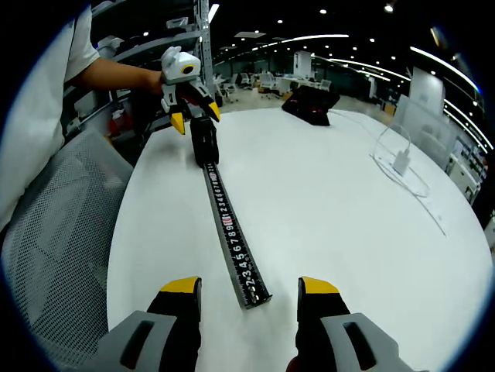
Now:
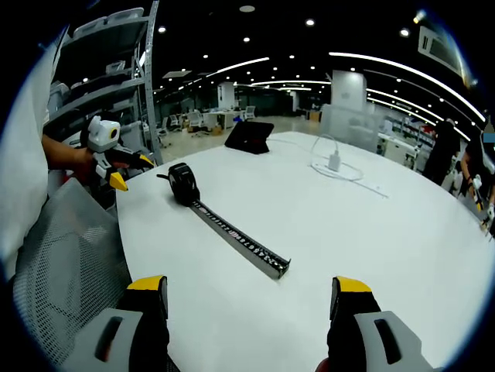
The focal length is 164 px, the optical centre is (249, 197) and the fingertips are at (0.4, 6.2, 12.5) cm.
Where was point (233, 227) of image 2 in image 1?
[232, 210]
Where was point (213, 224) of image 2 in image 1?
[213, 198]
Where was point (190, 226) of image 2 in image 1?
[191, 193]
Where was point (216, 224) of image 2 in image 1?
[215, 199]
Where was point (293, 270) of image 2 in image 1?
[272, 307]
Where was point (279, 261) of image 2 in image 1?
[259, 287]
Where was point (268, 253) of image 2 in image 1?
[252, 269]
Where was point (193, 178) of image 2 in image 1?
[213, 135]
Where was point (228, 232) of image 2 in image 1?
[222, 216]
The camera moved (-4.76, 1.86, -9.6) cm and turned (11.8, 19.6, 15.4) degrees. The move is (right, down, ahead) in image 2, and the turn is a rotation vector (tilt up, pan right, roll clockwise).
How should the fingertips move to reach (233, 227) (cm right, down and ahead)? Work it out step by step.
Same point in image 1: (232, 210)
Lens distortion: small
Corrected for the turn = (232, 210) rotated by (-11.8, -19.6, -15.4) degrees = (179, 261)
Shift in x = 179 - 233 = -54 px
Pixels from centre = 179 - 249 = -70 px
Depth = (focal length * move right - pixels from centre * move ahead) / shift = (164 * (-4.76) - (-70) * (-9.6)) / (-54) = (-780.64 - 672) / (-54) = -1452.64 / (-54) = 26.9 cm
Right of the camera: about -2.8 cm
Down from the camera: about 5.0 cm
From the fingertips = (right, down, depth) - fingertips = (-2.8, 5.0, 26.9) - (0.4, 6.2, 12.5) = (-3.2, -1.2, 14.4) cm
Would closing now pinch that exact spot? no
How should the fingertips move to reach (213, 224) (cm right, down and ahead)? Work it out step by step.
Same point in image 1: (213, 198)
Lens distortion: small
Corrected for the turn = (213, 198) rotated by (-11.8, -19.6, -15.4) degrees = (152, 255)
Shift in x = 152 - 213 = -61 px
Pixels from centre = 152 - 249 = -97 px
Depth = (focal length * move right - pixels from centre * move ahead) / shift = (164 * (-4.76) - (-97) * (-9.6)) / (-61) = (-780.64 - 931.2) / (-61) = -1711.84 / (-61) = 28.1 cm
Right of the camera: about -6.3 cm
Down from the camera: about 4.7 cm
From the fingertips = (right, down, depth) - fingertips = (-6.3, 4.7, 28.1) - (0.4, 6.2, 12.5) = (-6.7, -1.5, 15.6) cm
Would closing now pinch that exact spot? no
